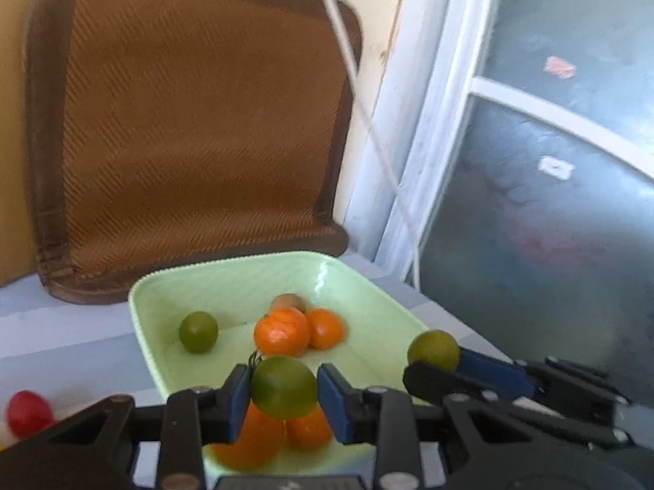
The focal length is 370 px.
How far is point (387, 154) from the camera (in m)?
0.493
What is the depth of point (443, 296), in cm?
48.7
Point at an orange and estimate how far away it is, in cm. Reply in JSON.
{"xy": [281, 332], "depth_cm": 24.7}
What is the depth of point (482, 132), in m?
0.382
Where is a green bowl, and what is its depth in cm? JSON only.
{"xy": [237, 289], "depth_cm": 28.2}
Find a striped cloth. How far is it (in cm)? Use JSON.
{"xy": [77, 361], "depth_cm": 23.0}
